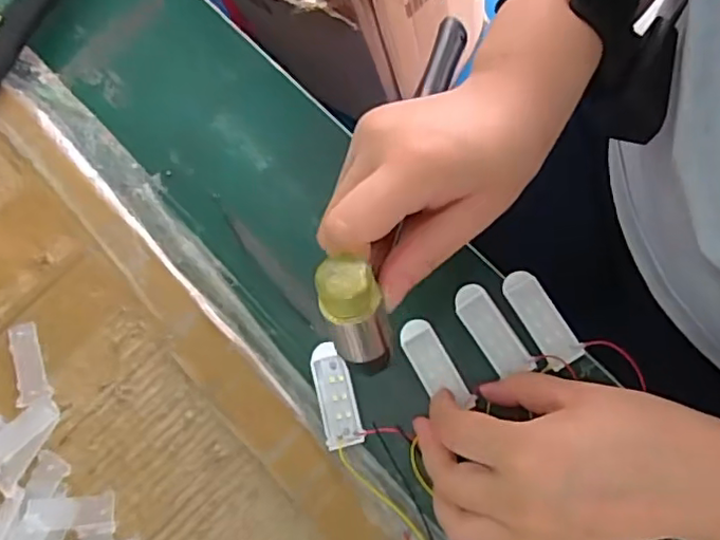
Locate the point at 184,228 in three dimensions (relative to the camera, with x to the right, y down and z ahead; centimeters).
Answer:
(-10.6, -2.6, 40.2)

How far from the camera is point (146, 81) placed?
0.432 m

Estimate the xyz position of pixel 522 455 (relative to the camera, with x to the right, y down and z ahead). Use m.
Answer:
(0.071, 0.080, 0.265)

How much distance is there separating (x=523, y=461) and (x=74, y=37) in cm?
40.3

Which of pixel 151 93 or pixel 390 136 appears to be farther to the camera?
pixel 151 93

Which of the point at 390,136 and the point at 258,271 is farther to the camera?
the point at 258,271

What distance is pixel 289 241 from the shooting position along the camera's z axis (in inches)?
15.30

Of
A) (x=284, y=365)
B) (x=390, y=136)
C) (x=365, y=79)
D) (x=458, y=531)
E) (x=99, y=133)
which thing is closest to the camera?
(x=390, y=136)

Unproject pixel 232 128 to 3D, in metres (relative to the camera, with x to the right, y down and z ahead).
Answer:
(-0.079, -0.091, 0.410)

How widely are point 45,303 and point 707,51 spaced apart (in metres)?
0.404

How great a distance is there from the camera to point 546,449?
263 mm

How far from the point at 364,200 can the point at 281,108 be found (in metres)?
0.186

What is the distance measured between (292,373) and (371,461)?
68 millimetres

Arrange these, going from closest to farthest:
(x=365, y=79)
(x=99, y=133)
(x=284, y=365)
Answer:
(x=284, y=365) < (x=99, y=133) < (x=365, y=79)

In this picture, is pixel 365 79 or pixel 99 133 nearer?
pixel 99 133

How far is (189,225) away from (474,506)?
0.780ft

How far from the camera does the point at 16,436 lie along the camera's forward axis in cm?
38.9

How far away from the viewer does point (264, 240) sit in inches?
15.44

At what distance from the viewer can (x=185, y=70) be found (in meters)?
0.426

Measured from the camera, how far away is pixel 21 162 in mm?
429

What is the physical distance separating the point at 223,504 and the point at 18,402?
138mm

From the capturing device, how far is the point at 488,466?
0.280 meters

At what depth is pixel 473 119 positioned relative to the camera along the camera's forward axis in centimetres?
26.3
